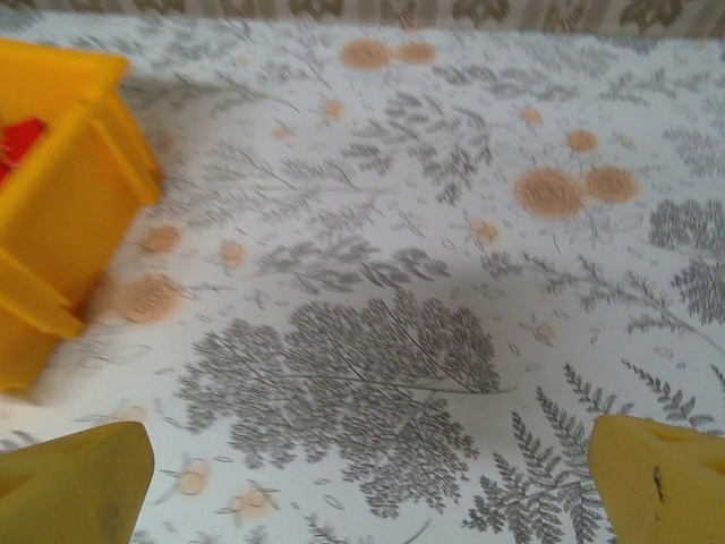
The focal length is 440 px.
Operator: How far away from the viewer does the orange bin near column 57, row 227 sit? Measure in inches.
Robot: About 8.0 in.
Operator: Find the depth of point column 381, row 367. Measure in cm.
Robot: Point column 381, row 367 sits about 21.9 cm away.
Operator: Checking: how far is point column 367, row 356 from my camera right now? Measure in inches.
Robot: That's 8.8 in.
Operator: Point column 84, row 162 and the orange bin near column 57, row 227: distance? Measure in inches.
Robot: Somewhere around 1.3 in.
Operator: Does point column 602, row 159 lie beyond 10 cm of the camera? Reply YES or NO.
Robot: YES
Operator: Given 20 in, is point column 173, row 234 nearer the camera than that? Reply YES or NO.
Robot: YES
